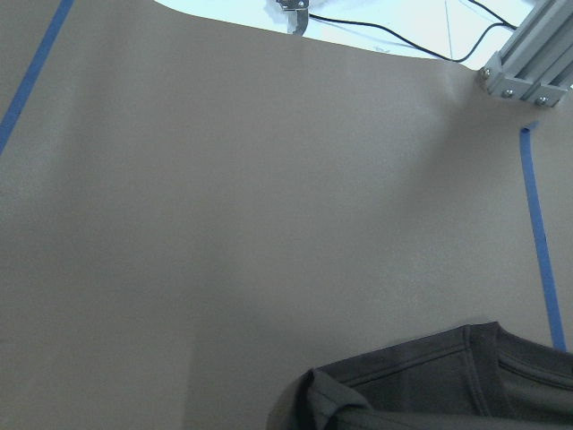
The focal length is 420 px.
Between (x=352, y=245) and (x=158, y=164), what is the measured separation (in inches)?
5.85

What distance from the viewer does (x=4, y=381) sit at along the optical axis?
0.740ft

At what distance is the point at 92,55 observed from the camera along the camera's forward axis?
0.33 m

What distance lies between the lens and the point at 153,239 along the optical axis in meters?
0.27

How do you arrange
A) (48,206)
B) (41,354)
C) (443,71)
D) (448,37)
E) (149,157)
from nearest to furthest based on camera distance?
(41,354), (48,206), (149,157), (443,71), (448,37)

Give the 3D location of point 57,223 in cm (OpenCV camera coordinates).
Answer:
(-14.7, 0.4, 26.6)

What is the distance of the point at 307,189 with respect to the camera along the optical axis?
0.30 metres

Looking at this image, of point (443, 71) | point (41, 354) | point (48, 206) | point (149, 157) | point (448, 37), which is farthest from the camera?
point (448, 37)

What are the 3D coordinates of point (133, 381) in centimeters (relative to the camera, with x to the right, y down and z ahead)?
(-8.7, 9.3, 23.5)

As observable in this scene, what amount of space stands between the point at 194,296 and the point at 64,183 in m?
0.12

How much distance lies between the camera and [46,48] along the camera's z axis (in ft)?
1.05

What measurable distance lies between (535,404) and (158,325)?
241 millimetres

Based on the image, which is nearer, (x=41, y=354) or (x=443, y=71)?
(x=41, y=354)

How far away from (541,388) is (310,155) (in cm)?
22.1

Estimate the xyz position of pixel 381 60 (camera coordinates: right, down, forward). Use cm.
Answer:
(8.5, -14.0, 37.2)

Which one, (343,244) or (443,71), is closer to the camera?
(343,244)

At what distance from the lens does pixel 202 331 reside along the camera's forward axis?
25.3 cm

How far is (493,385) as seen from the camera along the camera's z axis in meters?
0.26

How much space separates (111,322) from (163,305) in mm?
31

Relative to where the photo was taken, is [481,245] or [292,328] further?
[481,245]

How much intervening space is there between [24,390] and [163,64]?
246 mm

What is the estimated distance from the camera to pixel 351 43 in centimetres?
52.4

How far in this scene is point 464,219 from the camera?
315 millimetres
